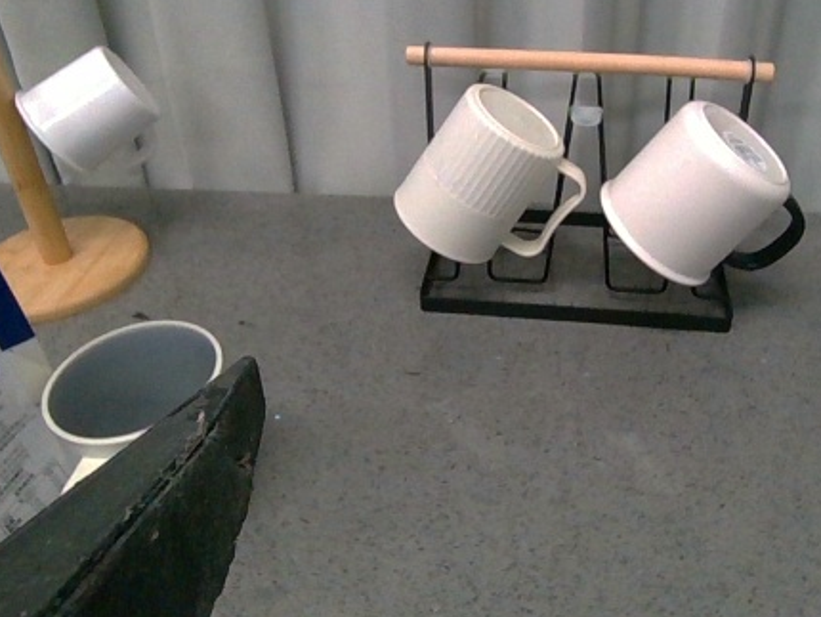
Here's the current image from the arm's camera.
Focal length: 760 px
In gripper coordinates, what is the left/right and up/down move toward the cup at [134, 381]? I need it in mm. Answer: Move the gripper 200 mm to the left and 208 mm down.
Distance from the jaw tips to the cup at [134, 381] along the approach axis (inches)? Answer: 8.7 in ahead.
